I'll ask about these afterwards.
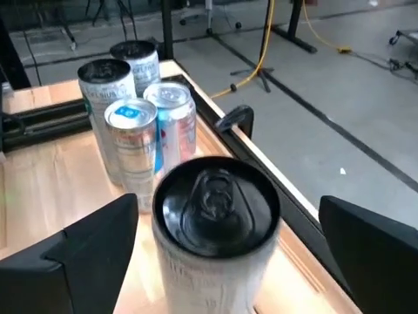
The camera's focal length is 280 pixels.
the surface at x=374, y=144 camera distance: 178.8 centimetres.
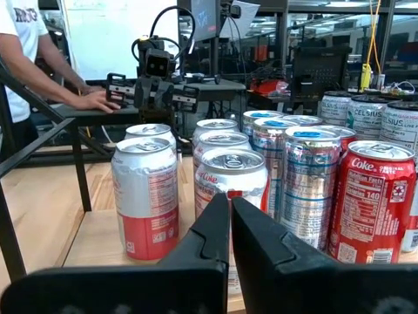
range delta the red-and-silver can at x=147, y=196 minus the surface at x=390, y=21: -372.8 centimetres.
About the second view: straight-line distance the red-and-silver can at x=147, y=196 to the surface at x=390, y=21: 498.7 centimetres.
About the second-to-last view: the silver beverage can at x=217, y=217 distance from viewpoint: 11.5 centimetres.
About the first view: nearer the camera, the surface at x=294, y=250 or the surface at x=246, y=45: The surface at x=294, y=250.
